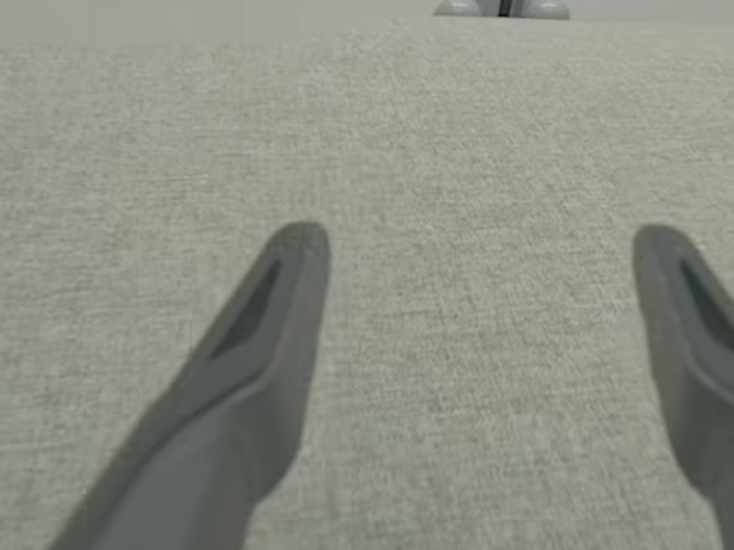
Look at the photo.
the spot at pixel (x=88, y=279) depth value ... 196 millimetres.
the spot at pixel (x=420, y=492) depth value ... 156 millimetres.
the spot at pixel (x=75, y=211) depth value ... 214 millimetres.
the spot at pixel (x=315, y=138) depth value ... 244 millimetres.
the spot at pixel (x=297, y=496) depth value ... 155 millimetres.
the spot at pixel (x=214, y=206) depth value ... 217 millimetres.
